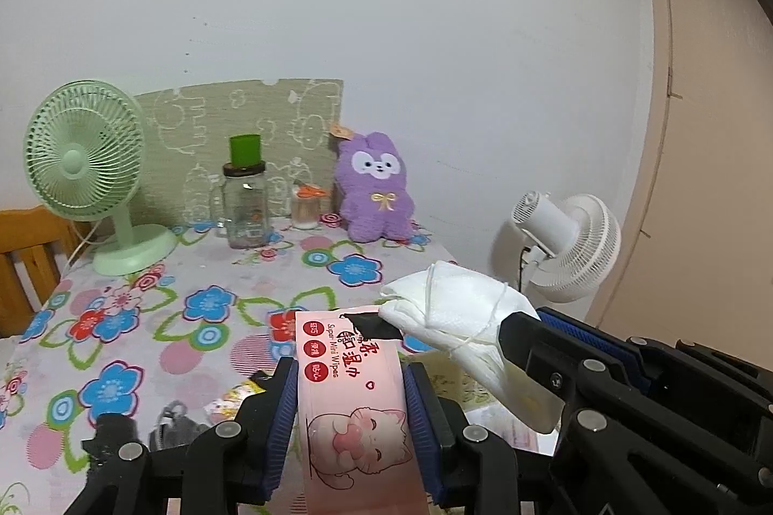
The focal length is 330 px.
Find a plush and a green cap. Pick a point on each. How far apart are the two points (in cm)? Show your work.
Plush: pixel (376, 208), depth ≈ 56.5 cm
Green cap: pixel (244, 145), depth ≈ 47.0 cm
Gap across the image ≈ 22.8 cm
Depth gap = 56.5 - 47.0 = 9.5 cm
Straight-line distance = √(gap across the image² + depth gap²) = √(22.8² + 9.5²) = 24.7 cm
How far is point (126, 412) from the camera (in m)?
0.260
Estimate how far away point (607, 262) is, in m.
0.566
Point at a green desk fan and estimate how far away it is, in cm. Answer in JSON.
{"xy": [85, 135], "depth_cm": 30.3}
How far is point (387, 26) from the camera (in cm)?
50.9
